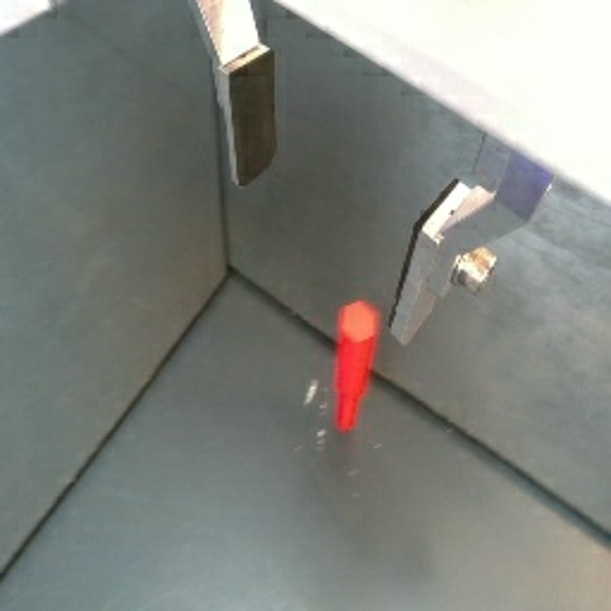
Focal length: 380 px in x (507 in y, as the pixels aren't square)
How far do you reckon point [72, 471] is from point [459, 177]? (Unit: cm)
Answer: approximately 32.9 centimeters
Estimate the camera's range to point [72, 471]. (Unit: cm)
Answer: approximately 27.4 centimeters
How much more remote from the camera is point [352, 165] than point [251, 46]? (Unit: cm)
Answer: approximately 16.6 centimeters
